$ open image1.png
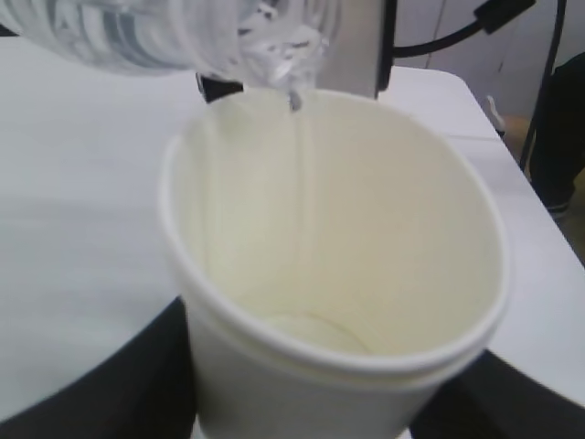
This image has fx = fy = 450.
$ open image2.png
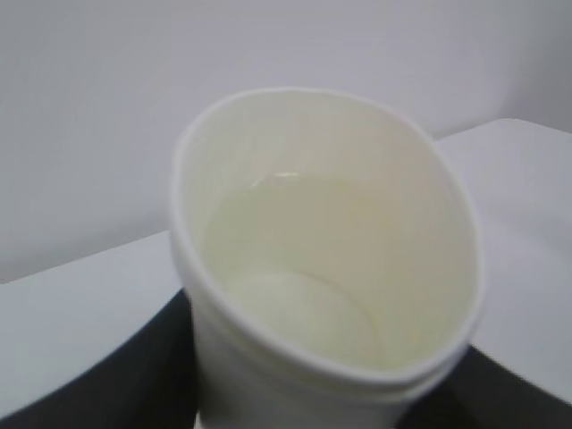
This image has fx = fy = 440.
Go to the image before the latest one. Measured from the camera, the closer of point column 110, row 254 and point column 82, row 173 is point column 110, row 254.
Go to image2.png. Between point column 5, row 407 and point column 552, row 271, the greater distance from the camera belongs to point column 552, row 271.
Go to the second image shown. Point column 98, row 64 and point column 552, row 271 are 33.8cm apart.
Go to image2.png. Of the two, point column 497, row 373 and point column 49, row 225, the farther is point column 49, row 225.
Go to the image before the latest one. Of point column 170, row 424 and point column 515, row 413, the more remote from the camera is point column 170, row 424.
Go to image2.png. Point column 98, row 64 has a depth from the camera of 26.2cm.
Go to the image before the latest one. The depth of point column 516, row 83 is 162.5cm.
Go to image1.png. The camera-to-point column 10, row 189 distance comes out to 27.8cm.
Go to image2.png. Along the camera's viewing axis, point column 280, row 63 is 34.0cm out.
